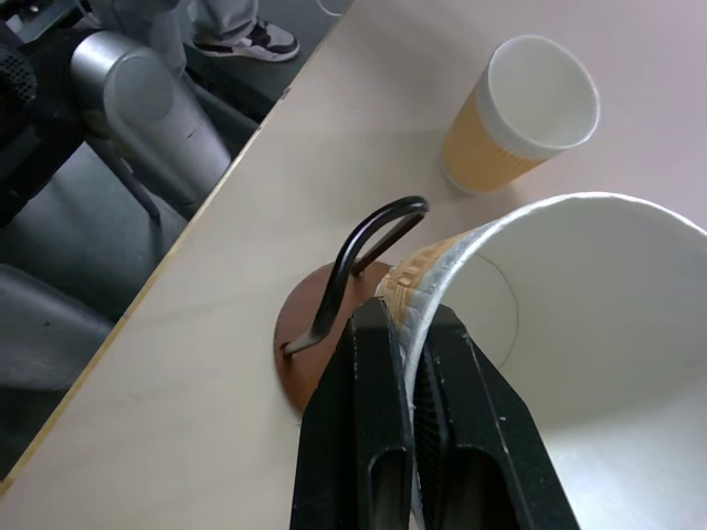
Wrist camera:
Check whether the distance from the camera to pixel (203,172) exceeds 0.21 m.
yes
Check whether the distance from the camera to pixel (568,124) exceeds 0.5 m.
no
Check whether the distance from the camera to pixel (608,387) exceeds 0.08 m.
yes
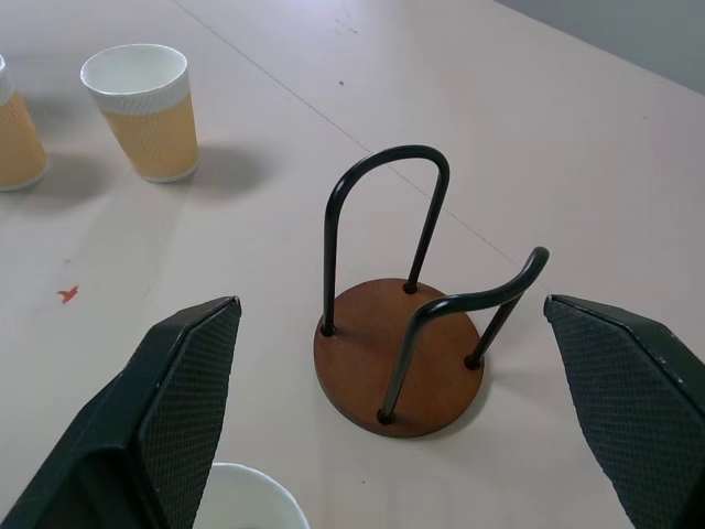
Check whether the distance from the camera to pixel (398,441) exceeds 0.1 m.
yes
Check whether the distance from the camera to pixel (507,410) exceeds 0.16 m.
yes
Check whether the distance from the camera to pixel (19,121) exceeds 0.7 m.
no
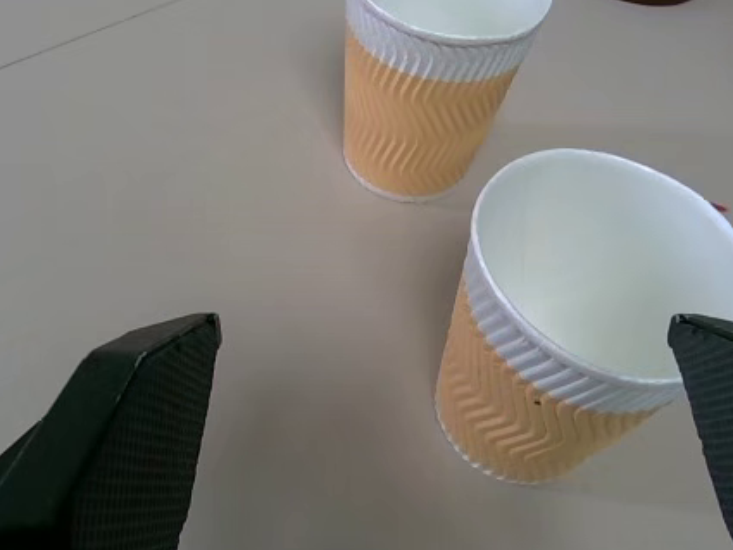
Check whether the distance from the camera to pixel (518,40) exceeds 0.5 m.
no
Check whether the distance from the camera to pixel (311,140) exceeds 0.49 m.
no
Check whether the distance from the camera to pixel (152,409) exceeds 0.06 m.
yes
